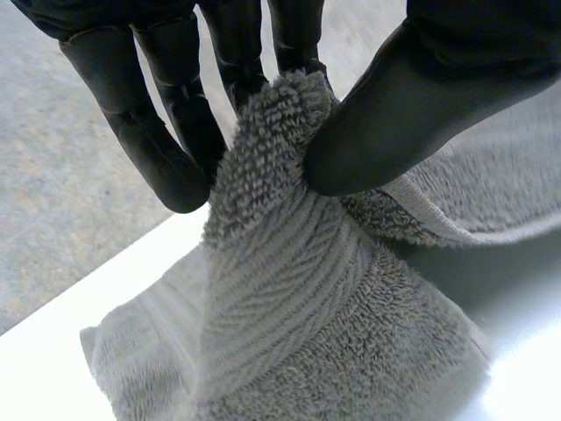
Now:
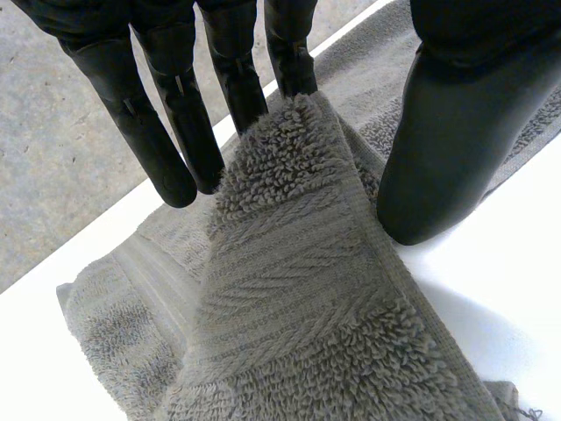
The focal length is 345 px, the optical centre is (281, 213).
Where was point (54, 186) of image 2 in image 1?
[86, 217]
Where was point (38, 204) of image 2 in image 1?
[69, 234]
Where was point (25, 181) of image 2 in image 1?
[60, 211]
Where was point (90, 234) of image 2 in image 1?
[115, 267]
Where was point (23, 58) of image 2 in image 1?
[73, 98]
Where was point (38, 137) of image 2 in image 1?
[77, 170]
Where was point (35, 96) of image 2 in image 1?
[79, 133]
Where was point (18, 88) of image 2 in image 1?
[65, 125]
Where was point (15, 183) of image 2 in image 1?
[50, 213]
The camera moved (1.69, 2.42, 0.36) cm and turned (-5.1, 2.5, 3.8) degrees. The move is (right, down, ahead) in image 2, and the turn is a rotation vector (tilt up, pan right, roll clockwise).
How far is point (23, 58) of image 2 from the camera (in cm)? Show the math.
Match in image 1: (73, 98)
Lens distortion: small
Corrected for the turn = (73, 98) rotated by (5.1, -2.5, -3.8) degrees = (36, 75)
Shift in y = 75 - 58 = 17 px
Pixels from centre = 75 - 213 = -138 px
Depth = (focal length · move down - pixels from centre · move ahead) / shift = (345 · 2.42 - (-138) · 0.36) / 17 = (834.9 - (-49.68)) / 17 = 884.58 / 17 = 52.0 cm
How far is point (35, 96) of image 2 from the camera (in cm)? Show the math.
Match in image 1: (79, 133)
Lens distortion: small
Corrected for the turn = (79, 133) rotated by (5.1, -2.5, -3.8) degrees = (47, 112)
Shift in y = 112 - 96 = 16 px
Pixels from centre = 112 - 213 = -101 px
Depth = (focal length · move down - pixels from centre · move ahead) / shift = (345 · 2.42 - (-101) · 0.36) / 16 = (834.9 - (-36.36)) / 16 = 871.26 / 16 = 54.5 cm
